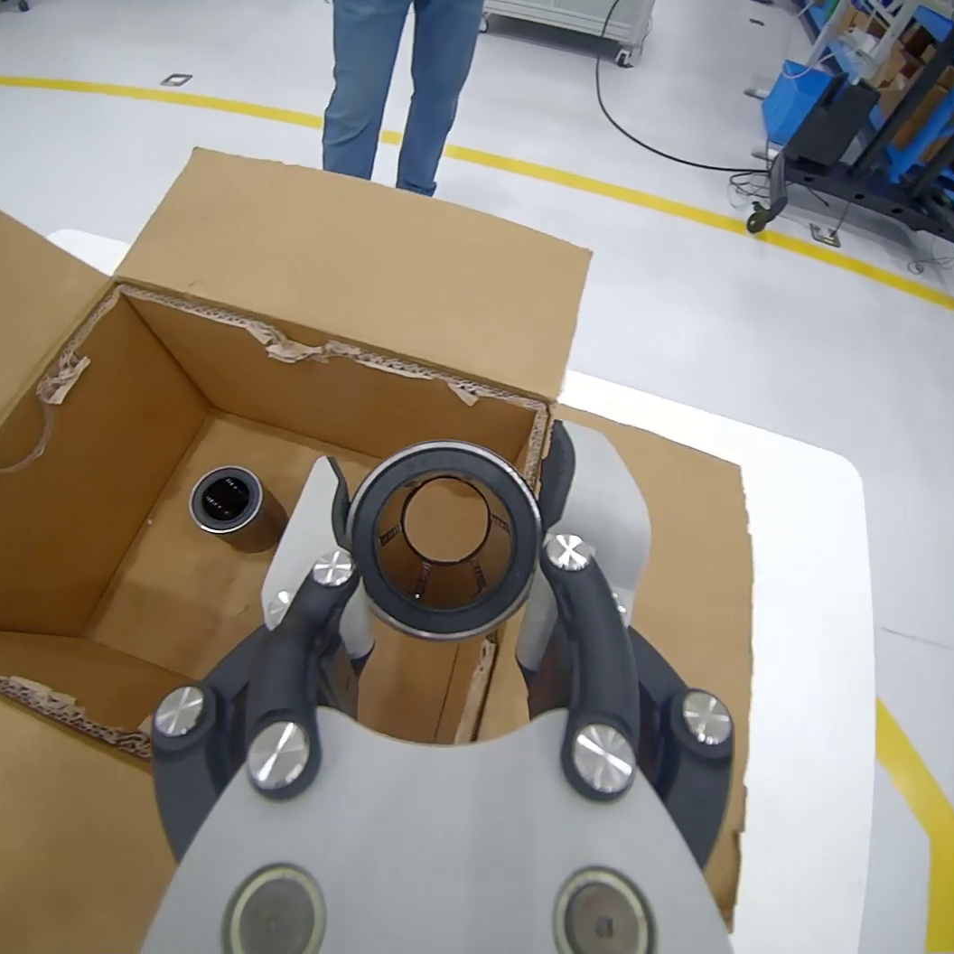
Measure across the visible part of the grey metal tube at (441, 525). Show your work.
Real size ≈ 4.9 cm
Endpoints: (409, 446), (485, 633)
Size in pixels = √((485 - 409)² + (633 - 446)²) = 202 px
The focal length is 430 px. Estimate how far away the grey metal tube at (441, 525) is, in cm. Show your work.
Depth = focal length × real size / size in pixels = 430 × 4.9 / 202 = 10.4 cm
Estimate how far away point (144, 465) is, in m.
0.347
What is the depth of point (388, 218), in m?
0.287
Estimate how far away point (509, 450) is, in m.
0.316
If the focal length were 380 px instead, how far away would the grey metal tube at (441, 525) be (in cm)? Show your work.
Depth = focal length × real size / size in pixels = 380 × 4.9 / 202 = 9.2 cm
